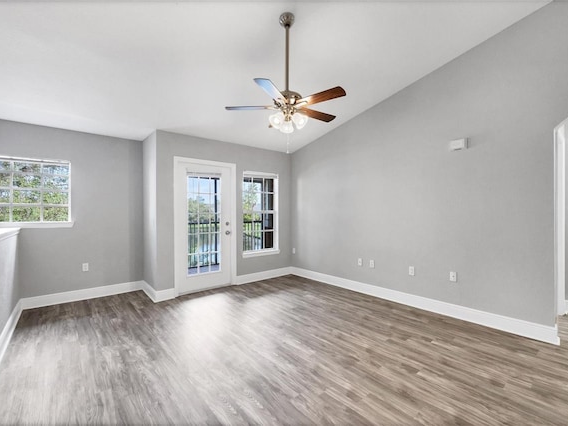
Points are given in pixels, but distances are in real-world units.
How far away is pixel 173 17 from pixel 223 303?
3388 millimetres

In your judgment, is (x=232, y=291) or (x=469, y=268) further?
(x=232, y=291)

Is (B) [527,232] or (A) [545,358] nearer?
(A) [545,358]

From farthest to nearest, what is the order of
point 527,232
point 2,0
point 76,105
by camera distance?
point 76,105
point 527,232
point 2,0

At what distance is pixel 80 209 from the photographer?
4196 millimetres

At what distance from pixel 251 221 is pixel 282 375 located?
336 centimetres

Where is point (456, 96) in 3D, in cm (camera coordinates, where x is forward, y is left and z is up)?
(332, -217, 146)

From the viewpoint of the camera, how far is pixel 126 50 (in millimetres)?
2613

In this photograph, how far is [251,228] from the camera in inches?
209

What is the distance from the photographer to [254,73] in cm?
315

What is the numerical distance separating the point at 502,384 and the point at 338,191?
10.9ft

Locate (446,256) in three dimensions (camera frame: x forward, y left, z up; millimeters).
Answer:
(3421, -2106, -563)

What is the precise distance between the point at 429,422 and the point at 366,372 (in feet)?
1.93

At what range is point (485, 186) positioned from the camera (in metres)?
3.09

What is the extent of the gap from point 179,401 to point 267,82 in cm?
239

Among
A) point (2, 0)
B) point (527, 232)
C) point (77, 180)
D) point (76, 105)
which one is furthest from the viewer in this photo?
point (77, 180)

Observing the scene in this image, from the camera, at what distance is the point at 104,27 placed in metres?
2.35

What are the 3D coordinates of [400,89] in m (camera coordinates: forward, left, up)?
(3.86, -1.69, 1.79)

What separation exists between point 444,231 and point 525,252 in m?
0.83

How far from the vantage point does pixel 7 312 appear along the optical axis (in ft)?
9.78

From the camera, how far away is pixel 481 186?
3121 mm

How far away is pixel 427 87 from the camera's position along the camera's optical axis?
3585mm

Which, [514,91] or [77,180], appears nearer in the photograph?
[514,91]
